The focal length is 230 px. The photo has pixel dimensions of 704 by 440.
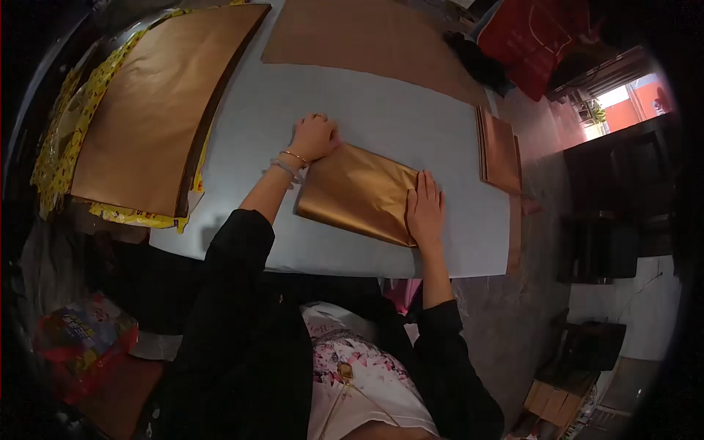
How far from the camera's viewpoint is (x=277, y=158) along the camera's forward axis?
0.34 meters

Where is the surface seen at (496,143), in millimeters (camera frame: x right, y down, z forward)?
(439, -234, 517)

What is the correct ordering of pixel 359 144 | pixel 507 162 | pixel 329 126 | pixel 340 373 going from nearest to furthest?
pixel 340 373, pixel 329 126, pixel 359 144, pixel 507 162

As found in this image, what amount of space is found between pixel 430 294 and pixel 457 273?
0.13 metres

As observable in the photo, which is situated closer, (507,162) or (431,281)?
(431,281)

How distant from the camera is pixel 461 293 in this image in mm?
1047

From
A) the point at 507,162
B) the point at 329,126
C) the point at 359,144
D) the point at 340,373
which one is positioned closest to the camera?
the point at 340,373

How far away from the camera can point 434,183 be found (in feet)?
1.52

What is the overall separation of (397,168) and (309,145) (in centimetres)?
19.8

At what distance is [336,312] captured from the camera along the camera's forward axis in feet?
1.59

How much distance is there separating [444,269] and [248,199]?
0.39 metres

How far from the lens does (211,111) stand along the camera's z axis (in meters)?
0.37

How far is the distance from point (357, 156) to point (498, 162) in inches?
16.39

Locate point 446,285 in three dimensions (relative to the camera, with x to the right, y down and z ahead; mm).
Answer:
(209, 128, 421)

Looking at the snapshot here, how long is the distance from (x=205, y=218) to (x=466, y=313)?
1.23m

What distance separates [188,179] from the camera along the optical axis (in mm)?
354

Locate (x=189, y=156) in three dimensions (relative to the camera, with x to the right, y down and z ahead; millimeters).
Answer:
(-308, -134, 352)

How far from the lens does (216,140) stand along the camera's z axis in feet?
1.28

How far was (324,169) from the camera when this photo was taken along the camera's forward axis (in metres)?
0.42

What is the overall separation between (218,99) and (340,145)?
0.970ft

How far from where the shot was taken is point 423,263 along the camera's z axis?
0.44m

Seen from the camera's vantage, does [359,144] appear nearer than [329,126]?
No
